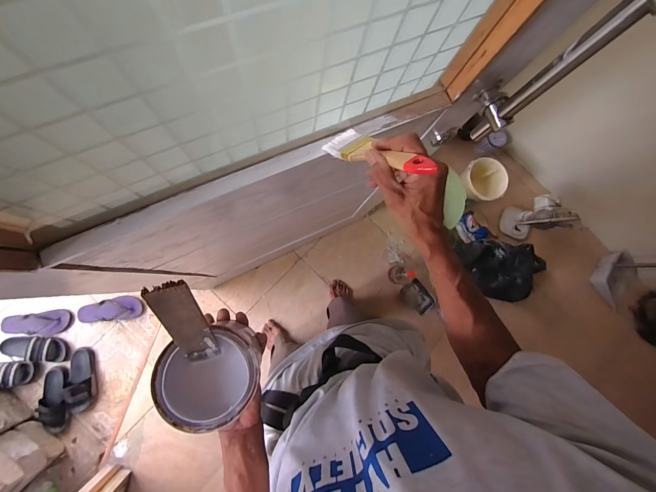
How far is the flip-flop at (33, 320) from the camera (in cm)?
125.6
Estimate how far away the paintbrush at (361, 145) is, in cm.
33.1
